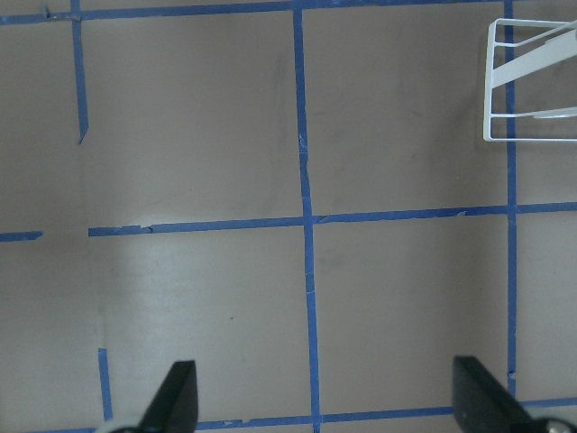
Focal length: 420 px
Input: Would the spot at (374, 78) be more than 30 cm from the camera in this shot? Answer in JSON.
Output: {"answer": true}
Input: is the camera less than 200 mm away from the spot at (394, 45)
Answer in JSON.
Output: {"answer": false}
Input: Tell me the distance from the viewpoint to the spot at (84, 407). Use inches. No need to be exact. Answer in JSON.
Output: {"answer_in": 19}
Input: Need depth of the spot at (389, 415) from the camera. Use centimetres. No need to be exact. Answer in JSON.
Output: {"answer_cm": 50}
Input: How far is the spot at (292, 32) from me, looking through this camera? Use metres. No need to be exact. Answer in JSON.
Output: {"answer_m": 0.46}
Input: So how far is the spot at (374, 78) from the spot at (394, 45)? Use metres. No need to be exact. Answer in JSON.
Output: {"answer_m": 0.04}
